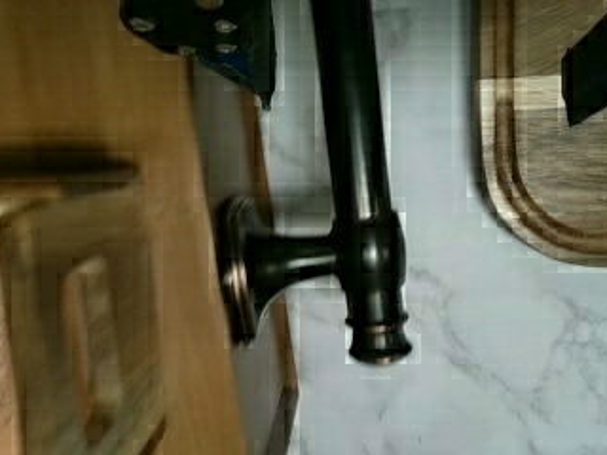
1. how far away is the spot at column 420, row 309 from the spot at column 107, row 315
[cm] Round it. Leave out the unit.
19
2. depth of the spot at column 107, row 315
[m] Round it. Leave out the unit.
0.14
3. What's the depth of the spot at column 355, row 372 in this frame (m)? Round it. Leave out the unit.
0.31
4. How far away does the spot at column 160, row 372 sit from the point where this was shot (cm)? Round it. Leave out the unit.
17
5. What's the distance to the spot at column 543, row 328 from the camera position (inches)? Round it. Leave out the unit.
12
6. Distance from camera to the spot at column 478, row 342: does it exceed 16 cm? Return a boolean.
true
